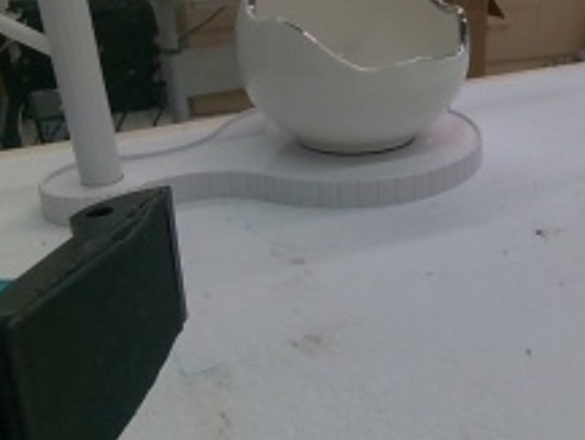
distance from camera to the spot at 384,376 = 193 millimetres
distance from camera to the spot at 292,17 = 356 millimetres
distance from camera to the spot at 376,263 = 256 millimetres
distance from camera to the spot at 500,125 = 410 millimetres
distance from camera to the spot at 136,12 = 2182 millimetres
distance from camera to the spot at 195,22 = 2023 millimetres
